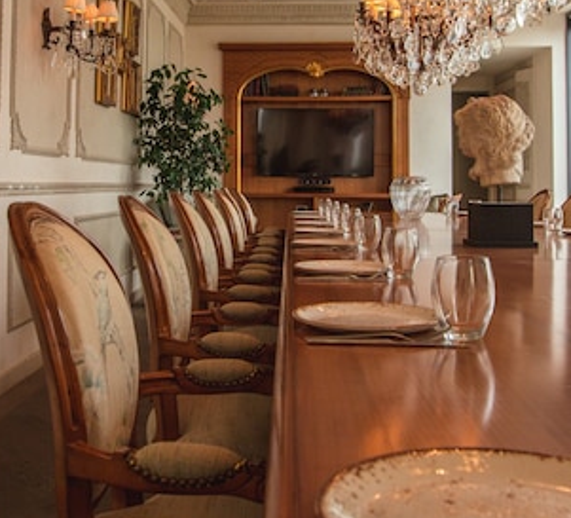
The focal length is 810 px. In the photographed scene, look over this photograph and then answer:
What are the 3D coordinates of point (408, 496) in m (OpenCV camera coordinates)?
(0.07, 0.14, 0.51)

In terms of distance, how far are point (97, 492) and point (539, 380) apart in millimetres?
1468

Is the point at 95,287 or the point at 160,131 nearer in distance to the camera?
the point at 95,287

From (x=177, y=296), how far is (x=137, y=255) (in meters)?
0.24

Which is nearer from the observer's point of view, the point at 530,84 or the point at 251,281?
the point at 251,281

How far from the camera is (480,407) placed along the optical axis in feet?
2.43

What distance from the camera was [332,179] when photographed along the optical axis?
28.8ft

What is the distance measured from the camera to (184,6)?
805 cm

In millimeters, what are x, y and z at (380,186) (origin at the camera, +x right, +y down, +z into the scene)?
(1030, -791, 8777)

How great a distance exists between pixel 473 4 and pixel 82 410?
3.26 m

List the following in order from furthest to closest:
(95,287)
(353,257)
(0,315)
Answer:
(0,315)
(353,257)
(95,287)

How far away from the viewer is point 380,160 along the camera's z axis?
881cm

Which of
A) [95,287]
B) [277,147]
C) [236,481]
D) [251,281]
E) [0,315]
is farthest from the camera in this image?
[277,147]

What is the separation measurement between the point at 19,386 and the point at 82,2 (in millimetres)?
1791

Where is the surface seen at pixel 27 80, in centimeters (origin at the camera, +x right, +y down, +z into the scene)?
(-117, -81, 364)

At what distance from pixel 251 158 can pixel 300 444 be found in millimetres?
8274

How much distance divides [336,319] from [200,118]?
5.57 m

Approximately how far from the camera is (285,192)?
8726 millimetres

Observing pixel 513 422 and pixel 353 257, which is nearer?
pixel 513 422

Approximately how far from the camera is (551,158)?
8.37 m

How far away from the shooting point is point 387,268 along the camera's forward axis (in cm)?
159

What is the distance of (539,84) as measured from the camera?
340 inches

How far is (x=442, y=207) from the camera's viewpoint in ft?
16.0
